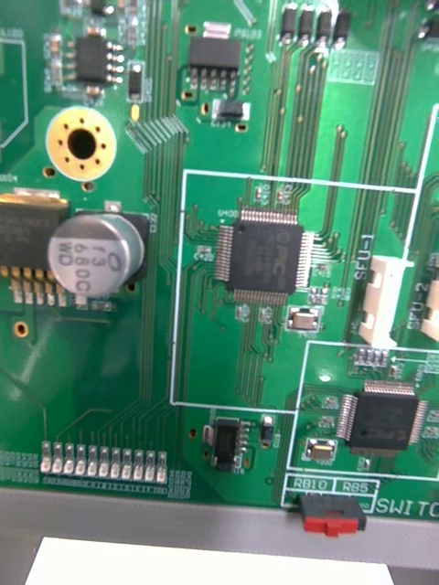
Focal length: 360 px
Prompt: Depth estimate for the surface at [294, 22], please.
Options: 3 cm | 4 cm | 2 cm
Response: 4 cm

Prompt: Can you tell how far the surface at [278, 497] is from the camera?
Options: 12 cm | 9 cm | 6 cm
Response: 6 cm

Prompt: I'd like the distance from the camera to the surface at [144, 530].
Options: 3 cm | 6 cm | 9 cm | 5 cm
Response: 6 cm

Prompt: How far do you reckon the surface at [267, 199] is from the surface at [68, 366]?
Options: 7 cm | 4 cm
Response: 4 cm

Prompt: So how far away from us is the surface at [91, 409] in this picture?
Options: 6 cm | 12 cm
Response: 6 cm

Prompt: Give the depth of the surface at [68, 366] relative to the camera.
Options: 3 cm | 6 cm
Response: 6 cm

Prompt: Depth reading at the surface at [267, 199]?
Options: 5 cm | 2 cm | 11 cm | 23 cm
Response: 5 cm

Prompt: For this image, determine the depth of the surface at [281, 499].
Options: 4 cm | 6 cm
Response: 6 cm

